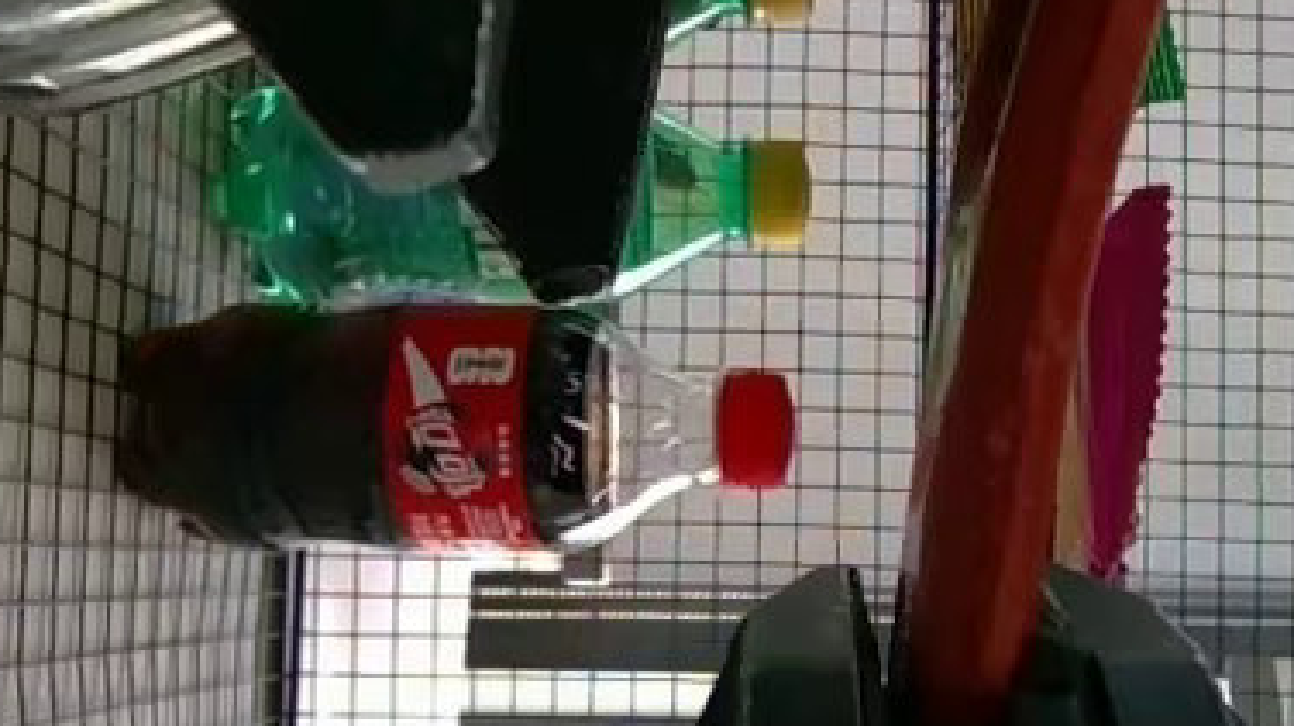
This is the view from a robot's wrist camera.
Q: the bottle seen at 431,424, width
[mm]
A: The breadth of the bottle seen at 431,424 is about 55 mm.
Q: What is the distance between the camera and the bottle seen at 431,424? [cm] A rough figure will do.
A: The distance between the lens and the bottle seen at 431,424 is 29 cm.
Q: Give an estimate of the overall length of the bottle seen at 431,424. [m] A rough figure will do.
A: Tip to tip, the bottle seen at 431,424 measures about 0.15 m.
